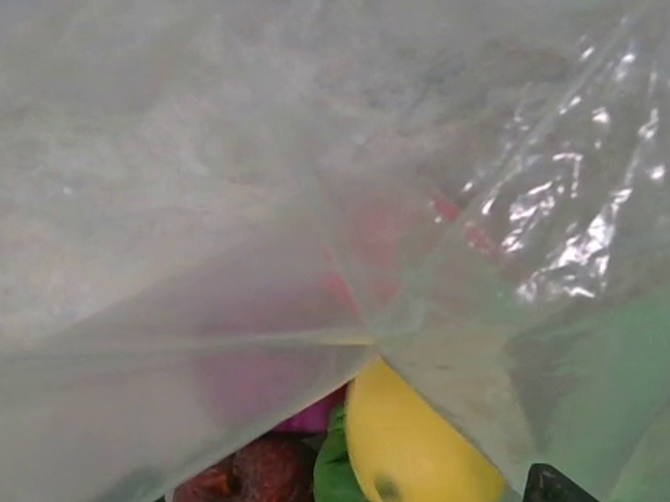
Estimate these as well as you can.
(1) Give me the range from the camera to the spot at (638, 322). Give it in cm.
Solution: 28.4 cm
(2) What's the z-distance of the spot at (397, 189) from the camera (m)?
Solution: 0.331 m
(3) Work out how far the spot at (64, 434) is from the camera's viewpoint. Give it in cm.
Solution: 34.5 cm
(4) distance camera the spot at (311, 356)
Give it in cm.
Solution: 31.6 cm
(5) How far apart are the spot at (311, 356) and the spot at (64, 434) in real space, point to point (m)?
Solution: 0.157 m
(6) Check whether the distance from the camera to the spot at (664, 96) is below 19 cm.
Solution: no
